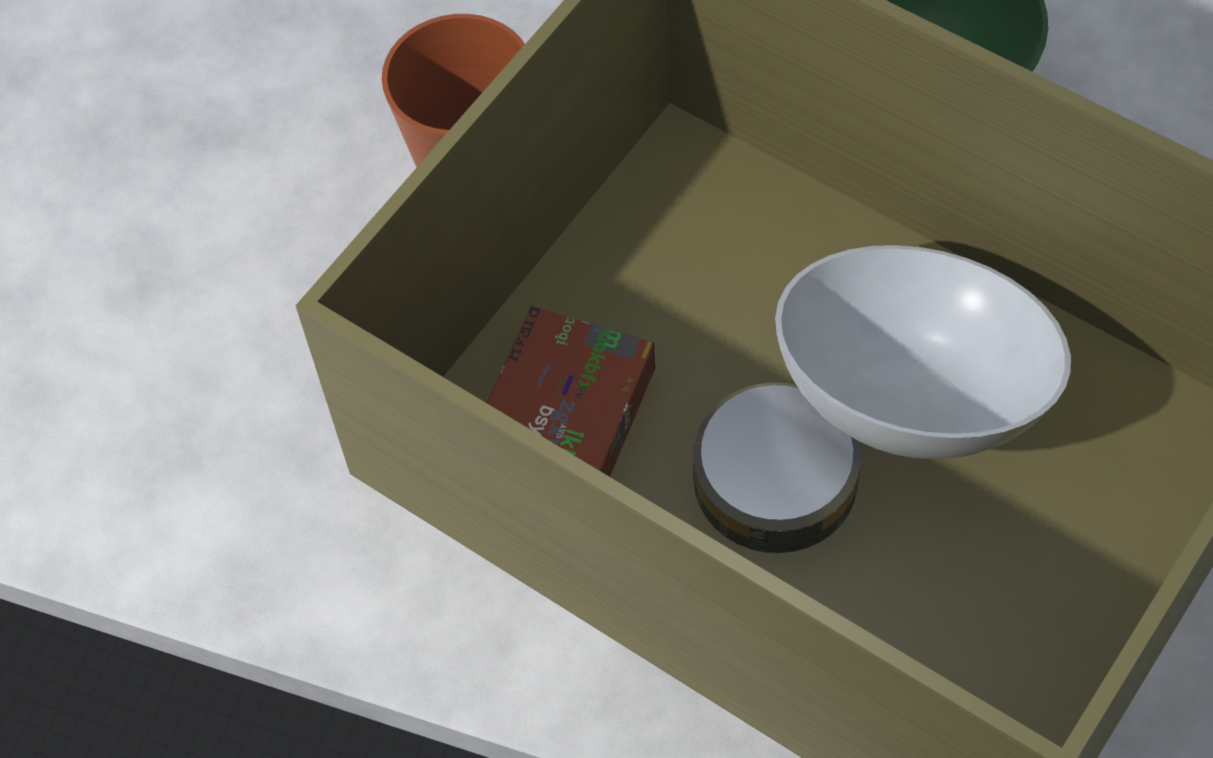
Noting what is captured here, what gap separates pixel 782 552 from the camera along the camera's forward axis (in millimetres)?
1081

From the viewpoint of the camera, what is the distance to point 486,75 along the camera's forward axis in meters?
1.180

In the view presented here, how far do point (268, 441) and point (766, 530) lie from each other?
0.274 metres

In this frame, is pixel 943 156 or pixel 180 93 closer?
pixel 943 156

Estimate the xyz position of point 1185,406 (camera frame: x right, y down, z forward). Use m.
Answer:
(0.305, 0.015, 1.118)

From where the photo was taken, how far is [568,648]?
1068mm

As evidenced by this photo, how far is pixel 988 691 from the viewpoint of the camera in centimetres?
104.4

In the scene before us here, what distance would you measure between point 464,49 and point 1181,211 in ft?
1.299

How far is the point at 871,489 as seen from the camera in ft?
3.615

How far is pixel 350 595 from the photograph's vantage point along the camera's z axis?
1088 millimetres

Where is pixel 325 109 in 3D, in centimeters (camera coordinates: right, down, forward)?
(-16.5, -15.8, 124.3)

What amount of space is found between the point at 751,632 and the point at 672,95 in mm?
393

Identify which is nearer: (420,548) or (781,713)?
(781,713)

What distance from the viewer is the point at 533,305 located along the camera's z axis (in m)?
1.166

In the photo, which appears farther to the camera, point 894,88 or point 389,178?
point 389,178

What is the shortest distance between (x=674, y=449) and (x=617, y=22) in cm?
22.6

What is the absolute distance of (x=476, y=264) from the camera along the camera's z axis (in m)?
1.109
